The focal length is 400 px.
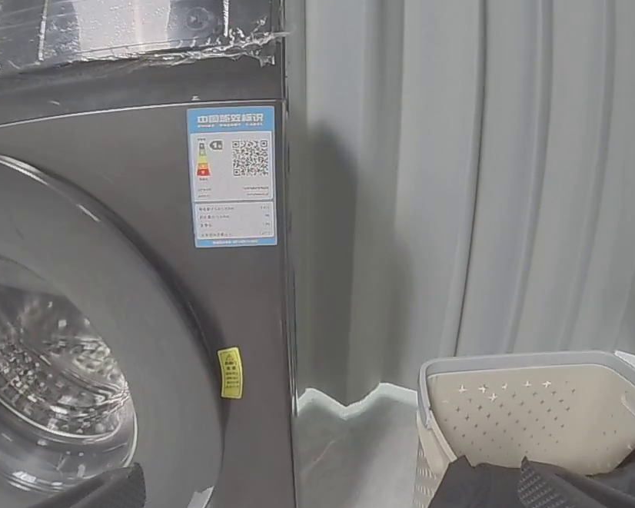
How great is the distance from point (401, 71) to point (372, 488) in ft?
3.01

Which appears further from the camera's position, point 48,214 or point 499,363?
point 499,363

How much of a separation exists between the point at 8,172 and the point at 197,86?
0.16 meters

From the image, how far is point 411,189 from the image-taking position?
36.40 inches

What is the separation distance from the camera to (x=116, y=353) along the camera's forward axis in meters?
0.32

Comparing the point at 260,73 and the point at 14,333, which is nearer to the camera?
the point at 260,73

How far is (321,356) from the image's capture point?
3.298 feet

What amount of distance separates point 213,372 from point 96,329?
108 millimetres

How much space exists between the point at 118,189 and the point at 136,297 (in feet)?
0.29

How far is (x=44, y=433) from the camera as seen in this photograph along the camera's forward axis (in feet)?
1.47

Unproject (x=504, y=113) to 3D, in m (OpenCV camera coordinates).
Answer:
(0.440, -0.336, 0.869)

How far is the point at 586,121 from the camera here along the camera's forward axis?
862 mm

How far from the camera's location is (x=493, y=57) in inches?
33.29

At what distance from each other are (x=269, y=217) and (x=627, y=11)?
1.18 metres

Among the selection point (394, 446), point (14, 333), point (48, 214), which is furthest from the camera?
point (394, 446)

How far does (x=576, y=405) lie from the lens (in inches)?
24.43

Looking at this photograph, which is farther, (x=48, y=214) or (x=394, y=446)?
(x=394, y=446)

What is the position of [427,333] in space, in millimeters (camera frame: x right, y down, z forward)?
(280, 204, 993)

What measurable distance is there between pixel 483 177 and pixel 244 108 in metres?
0.79

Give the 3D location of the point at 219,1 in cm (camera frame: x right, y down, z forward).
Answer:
(-7.3, -18.8, 26.5)

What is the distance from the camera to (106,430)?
42.2 cm

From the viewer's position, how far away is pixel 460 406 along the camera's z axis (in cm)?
62.5

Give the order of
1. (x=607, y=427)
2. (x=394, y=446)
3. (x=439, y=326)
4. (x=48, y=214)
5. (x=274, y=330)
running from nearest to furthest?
(x=48, y=214) → (x=274, y=330) → (x=607, y=427) → (x=394, y=446) → (x=439, y=326)
